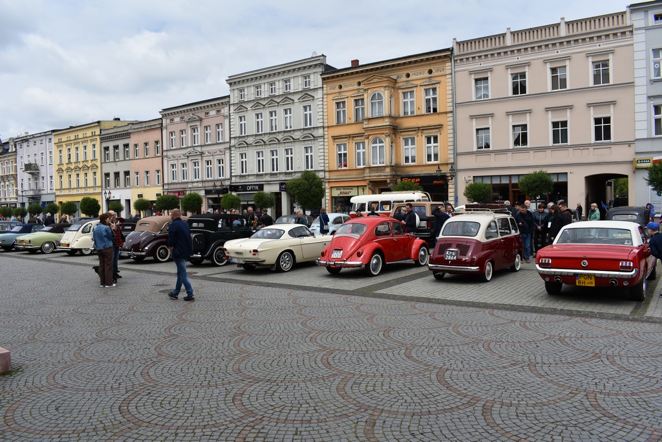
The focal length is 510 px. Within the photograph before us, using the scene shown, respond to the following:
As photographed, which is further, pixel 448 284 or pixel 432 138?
pixel 432 138

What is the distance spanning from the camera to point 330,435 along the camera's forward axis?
14.3 ft

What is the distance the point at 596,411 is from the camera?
15.6ft

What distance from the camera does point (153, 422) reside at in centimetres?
466

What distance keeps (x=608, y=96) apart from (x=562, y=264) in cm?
2405

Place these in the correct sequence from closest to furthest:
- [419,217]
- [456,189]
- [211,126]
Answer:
[419,217] → [456,189] → [211,126]

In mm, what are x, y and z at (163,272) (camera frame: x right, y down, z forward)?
(-5302, 1635, 16203)

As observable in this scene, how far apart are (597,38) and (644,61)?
9.34 feet

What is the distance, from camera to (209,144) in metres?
49.0

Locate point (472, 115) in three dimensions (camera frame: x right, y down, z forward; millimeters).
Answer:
(9376, -6962, 33875)

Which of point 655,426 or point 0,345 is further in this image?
point 0,345

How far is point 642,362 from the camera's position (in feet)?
20.2

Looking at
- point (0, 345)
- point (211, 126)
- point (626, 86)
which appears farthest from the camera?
point (211, 126)

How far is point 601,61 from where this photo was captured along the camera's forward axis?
1166 inches

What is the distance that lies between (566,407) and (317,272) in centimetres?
1085

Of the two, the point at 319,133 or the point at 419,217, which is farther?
the point at 319,133

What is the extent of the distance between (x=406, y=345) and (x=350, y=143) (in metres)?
33.1

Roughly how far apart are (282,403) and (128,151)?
5735cm

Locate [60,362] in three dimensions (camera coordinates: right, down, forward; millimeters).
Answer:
(-3447, 1804, 6531)

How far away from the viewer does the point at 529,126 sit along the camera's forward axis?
32.0 m

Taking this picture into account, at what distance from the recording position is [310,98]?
41562 millimetres

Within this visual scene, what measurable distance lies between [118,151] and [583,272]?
5723 cm

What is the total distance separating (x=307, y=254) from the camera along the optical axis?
16594 mm
